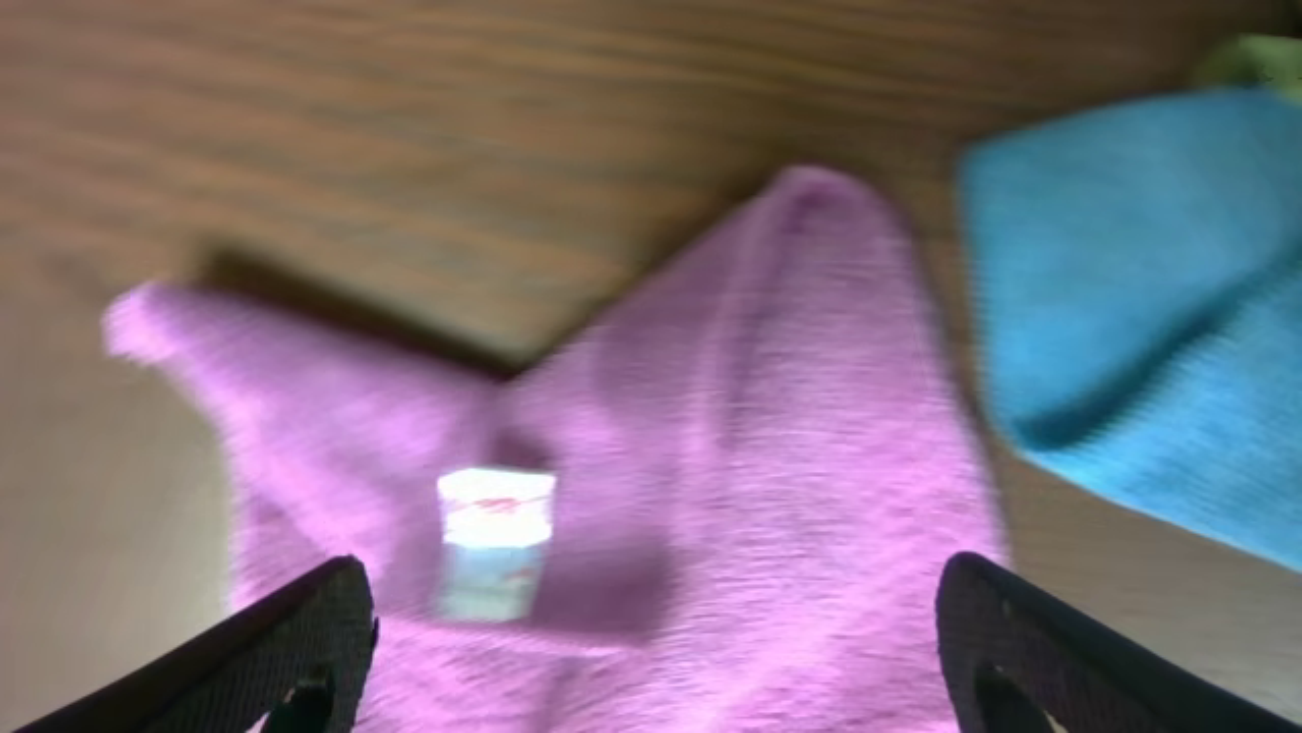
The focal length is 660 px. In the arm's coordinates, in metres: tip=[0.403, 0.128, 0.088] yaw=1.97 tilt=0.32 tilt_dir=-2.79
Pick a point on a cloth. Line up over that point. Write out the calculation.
Cloth: at (739, 418)
Where the gripper would land: (640, 451)
Error right in the picture ≈ 0.028 m
Error up in the picture ≈ 0.009 m
Picture right, in the arm's axes = (cos(yaw), sin(yaw)) = (cos(1.97), sin(1.97)) = (-0.389, 0.921)
Picture up, in the arm's axes = (-sin(yaw), cos(yaw)) = (-0.921, -0.389)
Move = error right · picture right + error up · picture up = 0.028 · (-0.389, 0.921) + 0.009 · (-0.921, -0.389) = (-0.019, 0.022) m
New position = tip + move = (0.403, 0.128) + (-0.019, 0.022) = (0.384, 0.150) m
Length of the move = √((-0.019)² + 0.022²) = 0.029 m
Lined up to begin with (within 0.02 m)? 0.029 ≥ 0.02, so no
